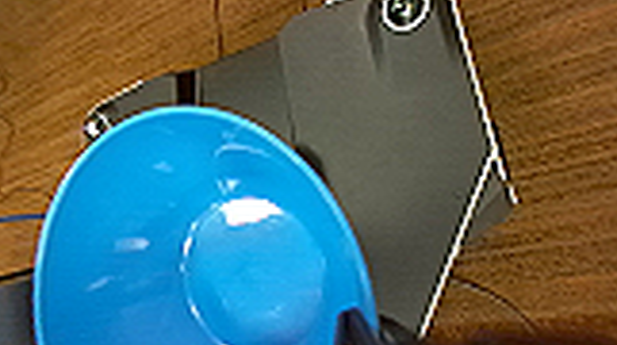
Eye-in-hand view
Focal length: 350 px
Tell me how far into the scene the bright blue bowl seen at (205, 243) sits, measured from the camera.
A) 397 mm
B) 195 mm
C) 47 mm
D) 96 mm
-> B
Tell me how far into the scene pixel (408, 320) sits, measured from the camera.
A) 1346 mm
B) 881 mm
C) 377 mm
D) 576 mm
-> C
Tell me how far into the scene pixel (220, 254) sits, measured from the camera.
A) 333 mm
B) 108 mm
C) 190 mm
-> C
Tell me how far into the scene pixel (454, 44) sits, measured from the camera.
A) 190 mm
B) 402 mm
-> B
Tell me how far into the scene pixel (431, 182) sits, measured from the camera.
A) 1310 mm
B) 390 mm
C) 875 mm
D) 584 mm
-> B
